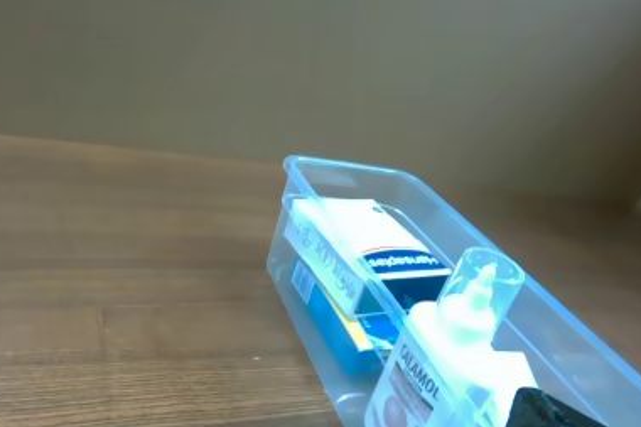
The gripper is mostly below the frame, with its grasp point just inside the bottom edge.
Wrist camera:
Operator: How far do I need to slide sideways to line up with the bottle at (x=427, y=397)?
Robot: 9.1 cm to the right
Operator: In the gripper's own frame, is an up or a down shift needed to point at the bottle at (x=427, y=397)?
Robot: down
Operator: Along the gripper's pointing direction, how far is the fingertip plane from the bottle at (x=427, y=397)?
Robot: 13.4 cm
